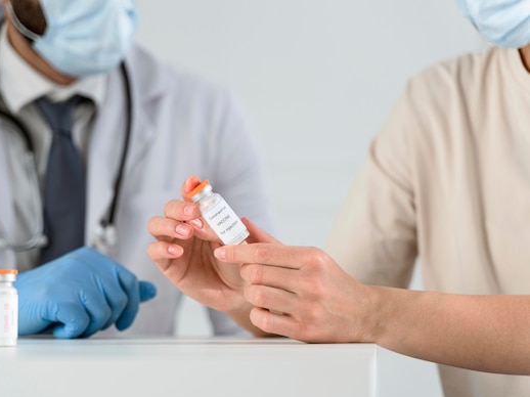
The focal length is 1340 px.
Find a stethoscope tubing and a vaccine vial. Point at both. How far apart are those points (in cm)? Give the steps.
Stethoscope tubing: at (32, 171), depth ≈ 144.7 cm
Vaccine vial: at (2, 308), depth ≈ 104.0 cm
Offset in the image plane ≈ 12.0 cm
Depth offset = 144.7 − 104.0 = 40.7 cm
Total distance = √(offset in the image plane² + depth offset²) = √(12.0² + 40.7²) = 42.4 cm
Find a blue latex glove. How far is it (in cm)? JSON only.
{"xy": [77, 295], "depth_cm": 116.7}
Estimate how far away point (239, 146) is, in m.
1.58
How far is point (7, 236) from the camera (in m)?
1.42
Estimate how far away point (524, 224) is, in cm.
122.2
